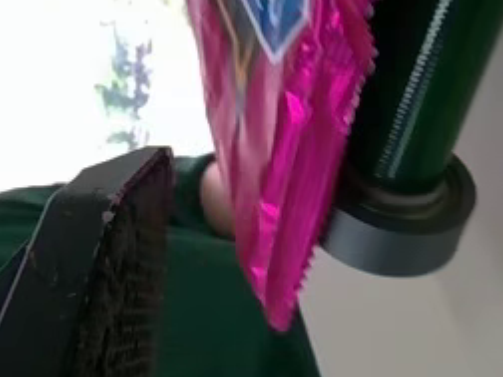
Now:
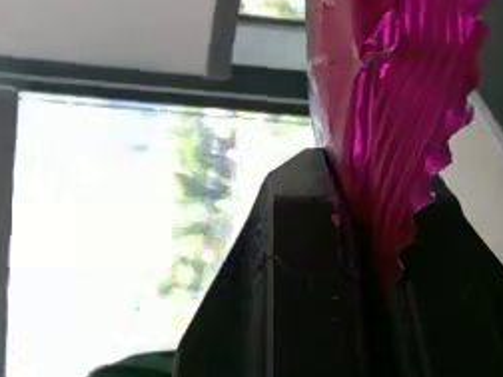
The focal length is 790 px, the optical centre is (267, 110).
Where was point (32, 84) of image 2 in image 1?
out of view
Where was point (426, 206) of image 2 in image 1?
on the gripper
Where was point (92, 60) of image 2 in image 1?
out of view
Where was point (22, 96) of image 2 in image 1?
out of view
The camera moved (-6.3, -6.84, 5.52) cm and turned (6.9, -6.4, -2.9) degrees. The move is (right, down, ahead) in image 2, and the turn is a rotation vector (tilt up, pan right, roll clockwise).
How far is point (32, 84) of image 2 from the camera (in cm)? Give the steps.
In image 1: out of view, so can't triangulate
Estimated depth ≈ 99.5 cm
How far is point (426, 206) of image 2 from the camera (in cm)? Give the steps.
In image 1: it moves with the camera, so can't triangulate
Estimated depth ≈ 7.4 cm
